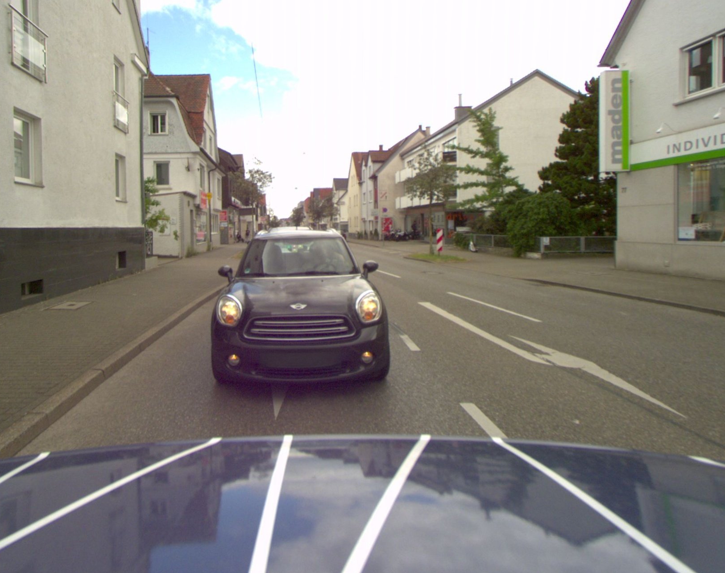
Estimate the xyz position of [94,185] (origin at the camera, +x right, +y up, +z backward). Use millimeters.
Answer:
(-6977, 2563, -9220)

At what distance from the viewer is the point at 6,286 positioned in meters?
6.19

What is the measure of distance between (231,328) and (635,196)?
14.1 m

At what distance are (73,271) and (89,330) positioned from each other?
11.5 feet

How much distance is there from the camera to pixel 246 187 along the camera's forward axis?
2132 centimetres

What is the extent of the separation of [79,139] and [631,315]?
1241 centimetres

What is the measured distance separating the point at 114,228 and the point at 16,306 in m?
4.68

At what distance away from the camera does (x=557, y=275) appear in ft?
47.9

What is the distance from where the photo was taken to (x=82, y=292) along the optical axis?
894 cm

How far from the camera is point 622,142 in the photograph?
13616mm

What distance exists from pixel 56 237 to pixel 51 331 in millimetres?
3052

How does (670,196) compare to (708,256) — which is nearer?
(708,256)

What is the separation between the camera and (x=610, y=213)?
1908cm

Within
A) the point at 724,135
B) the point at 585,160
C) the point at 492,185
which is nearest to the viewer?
the point at 724,135

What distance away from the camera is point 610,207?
62.0 ft

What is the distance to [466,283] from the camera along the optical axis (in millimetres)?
13367

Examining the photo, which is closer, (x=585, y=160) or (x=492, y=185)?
(x=585, y=160)

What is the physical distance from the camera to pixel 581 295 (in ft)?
36.7

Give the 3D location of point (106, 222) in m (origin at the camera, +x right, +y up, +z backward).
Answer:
(-7.12, 1.71, -10.04)

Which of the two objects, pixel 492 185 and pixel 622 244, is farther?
pixel 492 185

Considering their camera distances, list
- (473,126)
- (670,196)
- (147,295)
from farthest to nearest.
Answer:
(473,126) > (670,196) > (147,295)

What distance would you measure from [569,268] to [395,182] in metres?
31.2

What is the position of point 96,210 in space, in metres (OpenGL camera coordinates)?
(-6.99, 1.92, -9.38)
